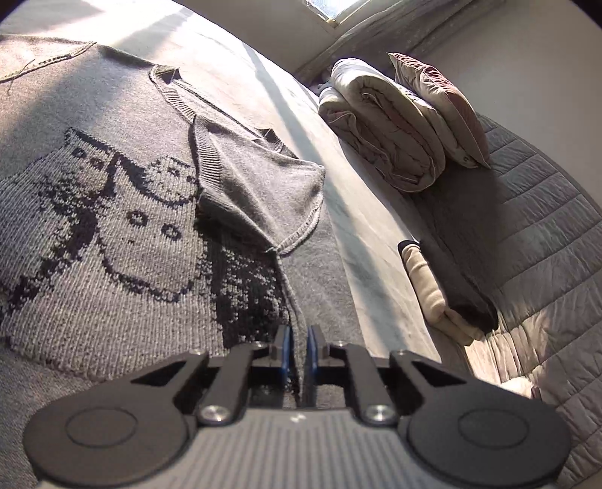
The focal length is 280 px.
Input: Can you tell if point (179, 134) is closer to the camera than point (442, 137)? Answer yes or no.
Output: yes
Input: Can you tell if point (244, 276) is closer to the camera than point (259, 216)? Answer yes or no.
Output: yes
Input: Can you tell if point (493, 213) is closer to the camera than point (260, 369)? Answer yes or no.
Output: no
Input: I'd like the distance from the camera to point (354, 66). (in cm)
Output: 88.8
